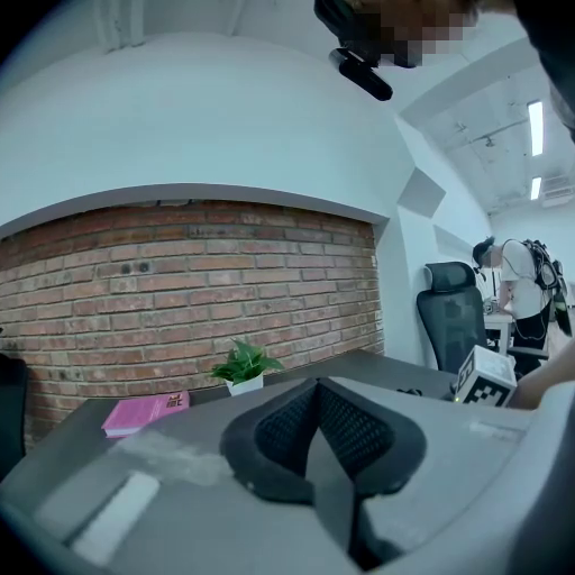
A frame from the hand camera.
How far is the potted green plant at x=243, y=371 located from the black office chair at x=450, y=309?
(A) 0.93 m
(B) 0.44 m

A

